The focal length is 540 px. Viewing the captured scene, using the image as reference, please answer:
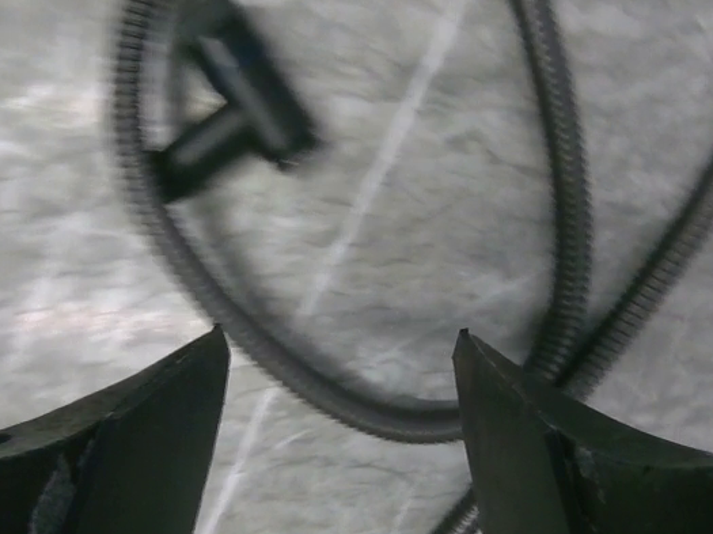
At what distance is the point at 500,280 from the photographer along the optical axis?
21.6 centimetres

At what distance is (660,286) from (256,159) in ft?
0.553

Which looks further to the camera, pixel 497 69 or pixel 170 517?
pixel 497 69

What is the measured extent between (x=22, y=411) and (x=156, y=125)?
0.452ft

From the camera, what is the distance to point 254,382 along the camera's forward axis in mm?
226

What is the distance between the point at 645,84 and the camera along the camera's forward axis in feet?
0.667

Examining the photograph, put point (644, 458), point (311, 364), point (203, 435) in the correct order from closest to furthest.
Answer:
point (644, 458)
point (203, 435)
point (311, 364)

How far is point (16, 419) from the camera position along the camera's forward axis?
0.231 meters

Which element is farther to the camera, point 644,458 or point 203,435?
point 203,435

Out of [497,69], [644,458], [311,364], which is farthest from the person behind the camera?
[311,364]

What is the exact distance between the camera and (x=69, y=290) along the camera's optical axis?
0.724 feet

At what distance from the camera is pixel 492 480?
0.346ft

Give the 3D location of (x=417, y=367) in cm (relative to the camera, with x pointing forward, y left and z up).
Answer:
(22.3, -2.6, -4.2)

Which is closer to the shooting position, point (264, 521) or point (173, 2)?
point (173, 2)

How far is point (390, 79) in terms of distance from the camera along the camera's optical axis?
20.5cm

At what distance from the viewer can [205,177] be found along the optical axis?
198 mm

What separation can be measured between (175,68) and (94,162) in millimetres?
49

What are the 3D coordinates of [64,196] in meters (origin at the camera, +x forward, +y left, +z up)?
(0.214, 0.117, 0.028)

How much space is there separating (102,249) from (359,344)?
0.112 metres

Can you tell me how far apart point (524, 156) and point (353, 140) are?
0.067 meters

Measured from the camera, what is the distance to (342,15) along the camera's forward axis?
201mm

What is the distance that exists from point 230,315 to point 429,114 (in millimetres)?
109

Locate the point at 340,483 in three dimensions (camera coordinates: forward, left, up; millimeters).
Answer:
(232, 7, -95)
